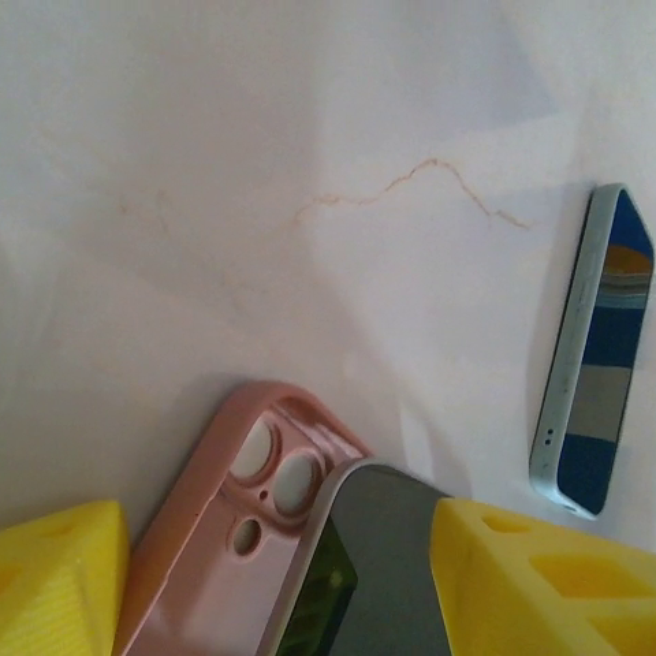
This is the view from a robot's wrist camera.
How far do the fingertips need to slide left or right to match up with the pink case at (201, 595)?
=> Left by 16 mm.
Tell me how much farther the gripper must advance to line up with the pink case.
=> 8 mm.
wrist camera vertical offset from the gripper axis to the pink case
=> Down by 28 mm.
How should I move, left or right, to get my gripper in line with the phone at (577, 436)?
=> Right.
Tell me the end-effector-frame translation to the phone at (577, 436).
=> Right by 129 mm, down by 69 mm, forward by 117 mm.
